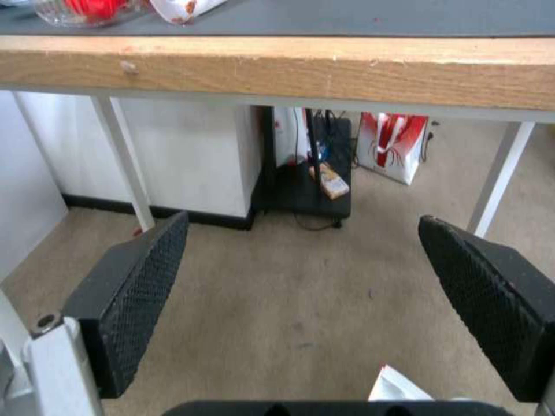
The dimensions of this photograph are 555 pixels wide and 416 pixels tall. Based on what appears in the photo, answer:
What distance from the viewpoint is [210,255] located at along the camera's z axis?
3.537ft

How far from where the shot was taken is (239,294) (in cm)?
96.2

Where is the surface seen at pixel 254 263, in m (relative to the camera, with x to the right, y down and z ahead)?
(-0.082, 0.151, 1.045)

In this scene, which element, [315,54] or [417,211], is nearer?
[315,54]

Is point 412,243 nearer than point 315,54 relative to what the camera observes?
No

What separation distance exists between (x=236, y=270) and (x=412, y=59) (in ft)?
3.053

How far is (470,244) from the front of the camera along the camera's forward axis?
0.091 meters

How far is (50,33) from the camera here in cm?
24.7

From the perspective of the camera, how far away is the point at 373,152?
133.8 centimetres

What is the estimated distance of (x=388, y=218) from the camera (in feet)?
3.848

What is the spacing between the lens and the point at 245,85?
0.615 ft

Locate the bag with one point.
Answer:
(399, 384)

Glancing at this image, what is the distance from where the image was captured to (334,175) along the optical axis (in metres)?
1.207

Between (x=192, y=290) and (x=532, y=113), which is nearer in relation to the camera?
(x=532, y=113)

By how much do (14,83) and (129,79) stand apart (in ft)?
0.386

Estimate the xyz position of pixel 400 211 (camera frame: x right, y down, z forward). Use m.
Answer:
(0.536, 0.004, 1.202)

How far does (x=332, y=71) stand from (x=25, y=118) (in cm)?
144.5

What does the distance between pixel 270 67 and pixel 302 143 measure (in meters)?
1.033
